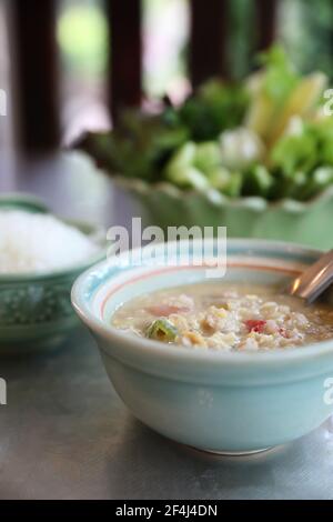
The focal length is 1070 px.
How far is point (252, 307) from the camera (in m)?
0.555
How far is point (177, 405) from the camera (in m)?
0.487
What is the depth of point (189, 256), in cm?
59.1
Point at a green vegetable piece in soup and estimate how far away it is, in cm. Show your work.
Location: (162, 331)
Endpoints: (148, 329), (177, 333)
Size in pixels = sqrt((177 - 148)^2 + (333 - 329)^2) = 29 px
Actual size: about 1.4 cm
Depth = focal length * actual size / size in pixels = 1070 * 1.4 / 29 = 51.7 cm
